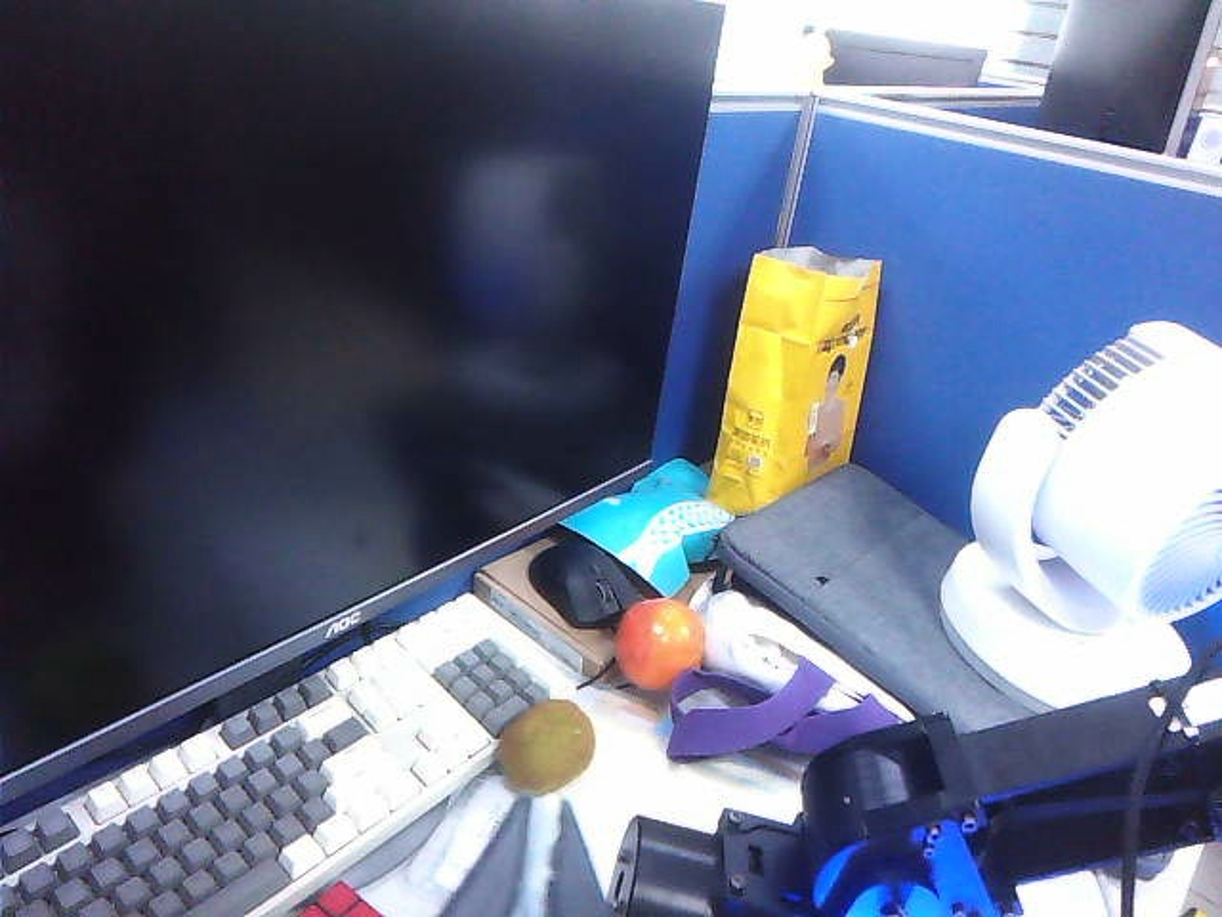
How wide does the orange ball measure?
[A] 71 mm [B] 11 mm [C] 20 mm [D] 38 mm
A

From this vantage point, how far off is the white fan?
[A] 418 mm [B] 637 mm
B

Work out how far the purple cloth at (783, 717) is from the keyboard at (239, 820).
[A] 377 mm [B] 111 mm [C] 695 mm [D] 204 mm
A

Check which of the keyboard at (239, 820) and the purple cloth is farther from the camera.
[A] the purple cloth [B] the keyboard
A

